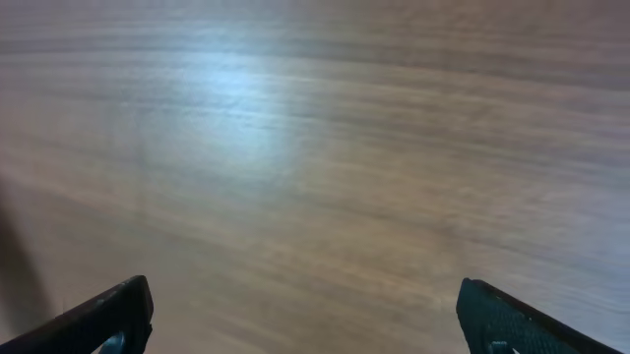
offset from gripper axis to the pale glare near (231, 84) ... left: 0.063 metres; up: 0.034 metres
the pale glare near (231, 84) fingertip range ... 0.195 metres
